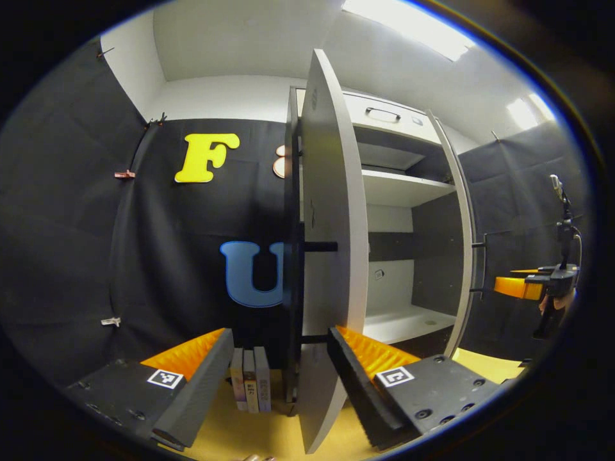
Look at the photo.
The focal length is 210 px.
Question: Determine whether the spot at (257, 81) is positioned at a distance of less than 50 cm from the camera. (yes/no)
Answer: no

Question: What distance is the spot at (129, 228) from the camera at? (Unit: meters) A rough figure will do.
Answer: 0.64 m

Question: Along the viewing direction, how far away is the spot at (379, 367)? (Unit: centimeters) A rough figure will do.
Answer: 8 cm

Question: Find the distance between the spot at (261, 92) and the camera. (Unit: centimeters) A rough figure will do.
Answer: 112 cm

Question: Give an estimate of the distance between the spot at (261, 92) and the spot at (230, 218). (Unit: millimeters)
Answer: 1095 mm

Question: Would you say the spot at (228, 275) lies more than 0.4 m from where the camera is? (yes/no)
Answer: yes

